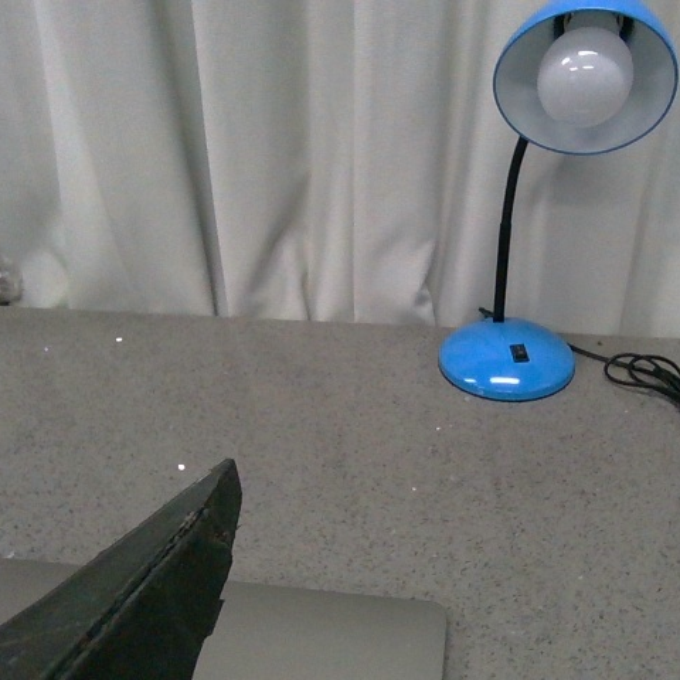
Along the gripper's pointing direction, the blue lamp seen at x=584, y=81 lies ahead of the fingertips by 31.0 centimeters.
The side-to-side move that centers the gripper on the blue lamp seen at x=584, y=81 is 9.5 centimeters right.
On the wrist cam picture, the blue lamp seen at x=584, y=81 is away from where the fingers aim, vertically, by 3.8 centimeters up.
